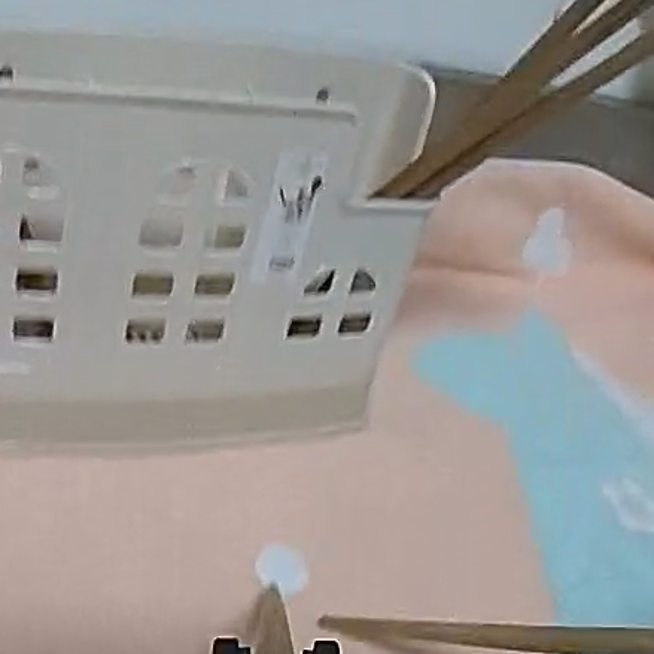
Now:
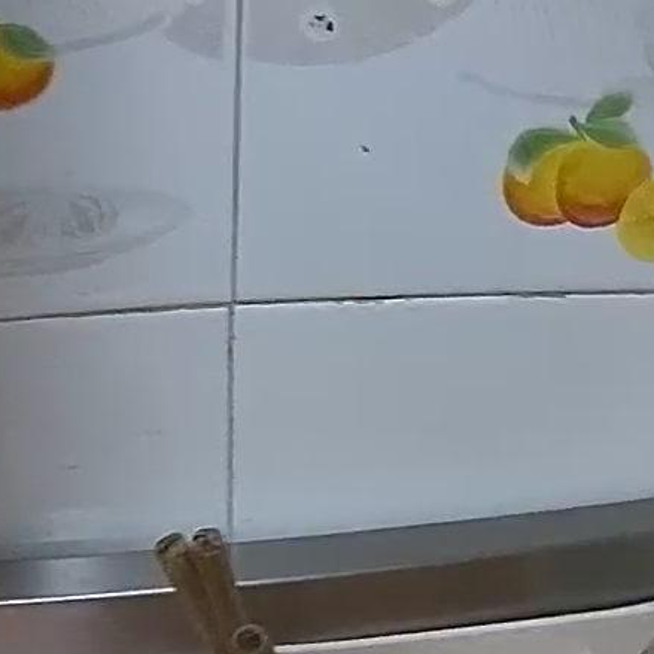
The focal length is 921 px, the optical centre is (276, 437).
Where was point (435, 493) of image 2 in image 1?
[127, 7]
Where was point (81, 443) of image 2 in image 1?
out of view
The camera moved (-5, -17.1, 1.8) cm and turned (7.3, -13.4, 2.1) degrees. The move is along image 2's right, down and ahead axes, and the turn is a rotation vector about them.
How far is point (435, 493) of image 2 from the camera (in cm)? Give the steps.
Match in image 1: (127, 7)
Lens distortion: too large to triangulate
Depth by eye ≈ 39.8 cm
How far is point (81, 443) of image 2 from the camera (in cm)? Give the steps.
Match in image 1: out of view, so can't triangulate
Depth by eye ≈ 35.2 cm
